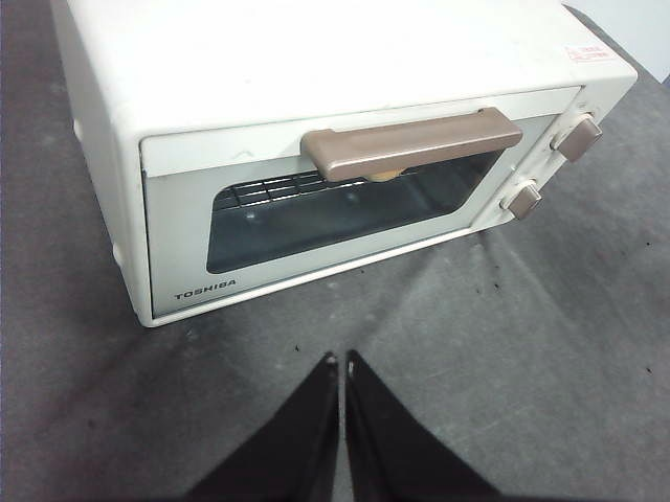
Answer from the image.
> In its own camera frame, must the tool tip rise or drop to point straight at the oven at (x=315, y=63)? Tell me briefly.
Should be up.
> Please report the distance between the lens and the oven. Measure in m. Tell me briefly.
About 0.242 meters from the camera.
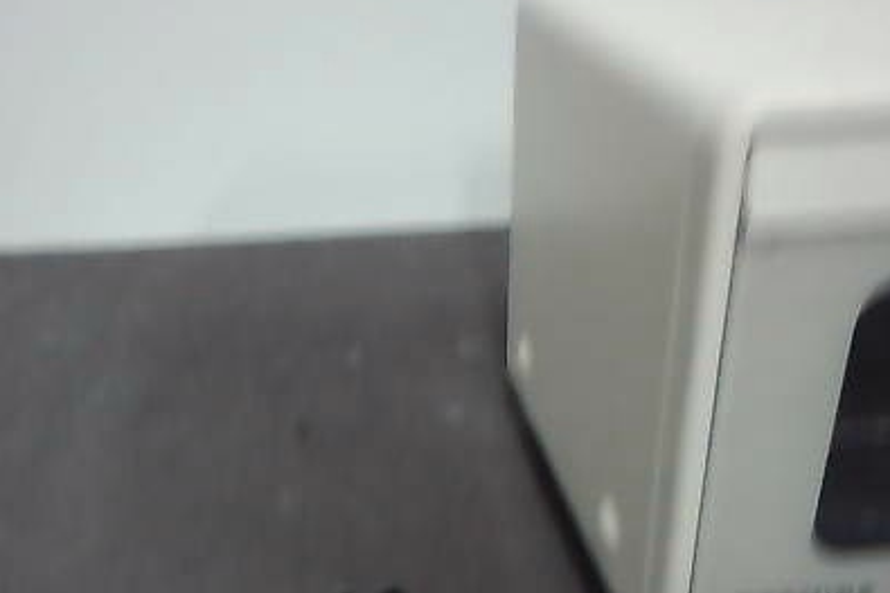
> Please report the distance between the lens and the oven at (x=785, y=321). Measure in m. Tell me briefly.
About 0.250 meters from the camera.
